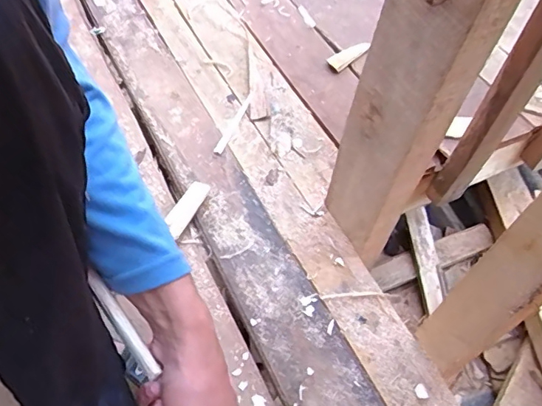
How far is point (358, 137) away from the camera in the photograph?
0.528 m

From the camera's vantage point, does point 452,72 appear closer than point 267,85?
Yes

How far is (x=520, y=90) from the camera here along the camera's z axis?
593mm

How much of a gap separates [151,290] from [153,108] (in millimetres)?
437

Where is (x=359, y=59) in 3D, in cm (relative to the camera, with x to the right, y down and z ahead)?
(14.9, -24.0, 83.8)

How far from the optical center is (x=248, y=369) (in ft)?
1.741

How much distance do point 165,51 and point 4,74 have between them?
708mm

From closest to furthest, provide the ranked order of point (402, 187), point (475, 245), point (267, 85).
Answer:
point (402, 187) < point (267, 85) < point (475, 245)

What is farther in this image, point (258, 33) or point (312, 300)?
point (258, 33)

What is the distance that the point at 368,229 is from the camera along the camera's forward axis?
22.87 inches

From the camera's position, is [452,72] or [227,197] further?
[227,197]

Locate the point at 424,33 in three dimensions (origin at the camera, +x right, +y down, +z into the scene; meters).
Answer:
(0.120, -0.132, 0.390)

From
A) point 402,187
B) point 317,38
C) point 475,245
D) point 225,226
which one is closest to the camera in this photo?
point 402,187

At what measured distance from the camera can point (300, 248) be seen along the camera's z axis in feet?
2.036

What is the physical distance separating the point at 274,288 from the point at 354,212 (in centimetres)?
13.0

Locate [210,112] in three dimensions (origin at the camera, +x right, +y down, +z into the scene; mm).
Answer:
(-91, -136, 753)

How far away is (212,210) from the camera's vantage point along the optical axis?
63.9 cm

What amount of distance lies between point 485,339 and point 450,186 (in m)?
0.323

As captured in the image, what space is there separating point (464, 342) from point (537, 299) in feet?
0.383

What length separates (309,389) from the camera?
0.517 metres

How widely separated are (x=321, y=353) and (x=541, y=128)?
53.2cm

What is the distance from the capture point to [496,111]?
60.2 cm

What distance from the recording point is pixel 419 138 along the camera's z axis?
17.49 inches
